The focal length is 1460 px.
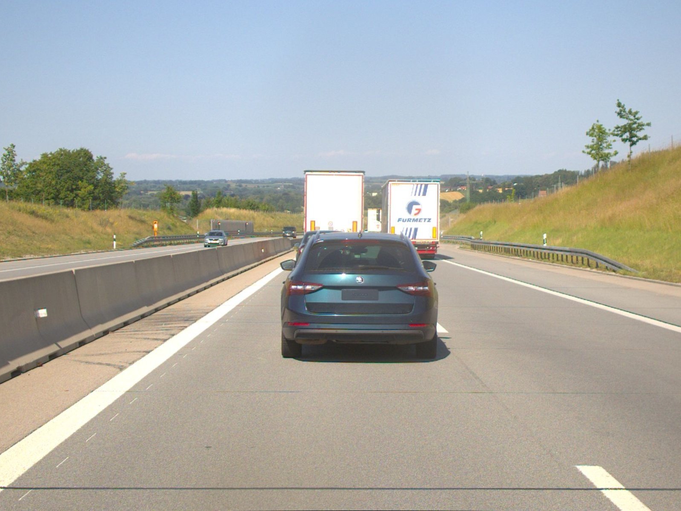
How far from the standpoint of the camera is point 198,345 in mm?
18230

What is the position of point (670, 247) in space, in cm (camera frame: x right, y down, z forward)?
(1188, -29, 5233)

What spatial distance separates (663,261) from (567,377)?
111 feet

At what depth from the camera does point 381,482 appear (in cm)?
868

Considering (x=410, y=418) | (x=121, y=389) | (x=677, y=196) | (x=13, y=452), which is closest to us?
(x=13, y=452)

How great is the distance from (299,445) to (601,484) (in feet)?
7.73

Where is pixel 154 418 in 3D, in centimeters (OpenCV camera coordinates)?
(-146, 127, 1145)

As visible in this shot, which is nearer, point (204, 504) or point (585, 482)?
point (204, 504)

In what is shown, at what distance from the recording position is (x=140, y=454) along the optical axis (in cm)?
966

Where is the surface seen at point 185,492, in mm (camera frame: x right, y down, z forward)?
(-889, 1348, 8387)

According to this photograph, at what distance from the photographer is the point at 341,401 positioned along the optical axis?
12.8 metres

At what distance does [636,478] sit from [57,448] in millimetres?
3897

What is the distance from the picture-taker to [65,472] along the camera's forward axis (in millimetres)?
8905

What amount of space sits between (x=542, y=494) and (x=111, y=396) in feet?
18.4

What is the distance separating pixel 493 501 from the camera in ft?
26.2

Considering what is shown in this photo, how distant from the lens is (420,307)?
14.6m

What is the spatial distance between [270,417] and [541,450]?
8.39 ft

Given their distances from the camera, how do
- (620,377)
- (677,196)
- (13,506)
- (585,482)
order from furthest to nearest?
(677,196)
(620,377)
(585,482)
(13,506)

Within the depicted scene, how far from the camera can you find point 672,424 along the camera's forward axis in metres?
11.3

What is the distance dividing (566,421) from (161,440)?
128 inches

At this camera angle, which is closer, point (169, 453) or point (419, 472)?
point (419, 472)

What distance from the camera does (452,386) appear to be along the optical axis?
13991mm

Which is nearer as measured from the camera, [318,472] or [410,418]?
[318,472]
